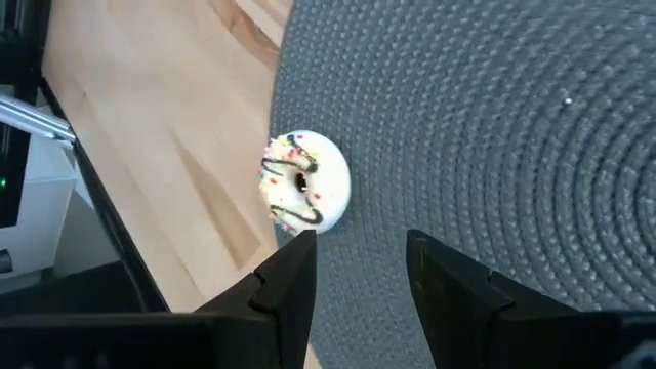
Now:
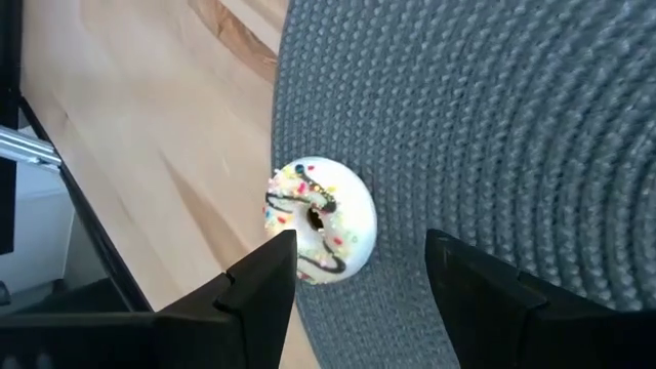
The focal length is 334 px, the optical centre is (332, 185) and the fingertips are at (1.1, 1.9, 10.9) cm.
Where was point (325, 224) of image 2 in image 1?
[307, 183]
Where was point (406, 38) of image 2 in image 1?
[381, 39]
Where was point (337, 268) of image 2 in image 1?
[316, 219]
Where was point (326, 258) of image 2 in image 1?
[307, 212]
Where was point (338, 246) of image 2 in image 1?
[317, 200]
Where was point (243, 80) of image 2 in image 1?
[250, 69]
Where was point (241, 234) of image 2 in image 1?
[238, 201]
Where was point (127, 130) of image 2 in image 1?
[141, 109]
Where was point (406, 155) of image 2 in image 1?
[377, 132]
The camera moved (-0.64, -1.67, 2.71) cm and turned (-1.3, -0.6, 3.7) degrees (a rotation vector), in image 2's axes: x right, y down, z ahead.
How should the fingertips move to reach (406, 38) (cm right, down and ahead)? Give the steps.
Same point in image 1: (381, 39)
Lens distortion: small
With the camera's turn undone = (381, 39) rotated by (1.3, 0.6, -3.7) degrees = (375, 27)
Parallax in x = 375 - 406 = -31 px
Pixels from centre = 375 - 332 = 43 px
Depth = (focal length * move right - pixels from centre * move ahead) / parallax = (334 * (-0.64) - 43 * 2.71) / (-31) = (-213.76 - 116.53) / (-31) = -330.29 / (-31) = 10.7 cm
Right of the camera = (x - centre x) * depth / focal length = (406 - 332) * 10.7 / 334 = 2.4 cm
Down from the camera = (y - centre y) * depth / focal length = (38 - 185) * 10.7 / 334 = -4.7 cm
Offset = (right, down, depth) - fingertips = (2.4, -4.7, 10.7) - (1.1, 1.9, 10.9) = (1.3, -6.6, -0.2) cm
Between the fingers? no
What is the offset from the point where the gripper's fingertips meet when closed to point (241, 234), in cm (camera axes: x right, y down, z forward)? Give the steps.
Same point in image 1: (238, 201)
Lens distortion: small
With the camera's turn undone = (238, 201) rotated by (1.3, 0.6, -3.7) degrees = (243, 199)
Parallax in y = 199 - 234 = -35 px
Pixels from centre = 199 - 185 = 14 px
Depth = (focal length * move down - pixels from centre * move ahead) / parallax = (334 * (-1.67) - 14 * 2.71) / (-35) = (-557.78 - 37.94) / (-35) = -595.72 / (-35) = 17.0 cm
Right of the camera = (x - centre x) * depth / focal length = (241 - 332) * 17.0 / 334 = -4.6 cm
Down from the camera = (y - centre y) * depth / focal length = (234 - 185) * 17.0 / 334 = 2.5 cm
Offset = (right, down, depth) - fingertips = (-4.6, 2.5, 17.0) - (1.1, 1.9, 10.9) = (-5.7, 0.6, 6.1) cm
Between the fingers? no
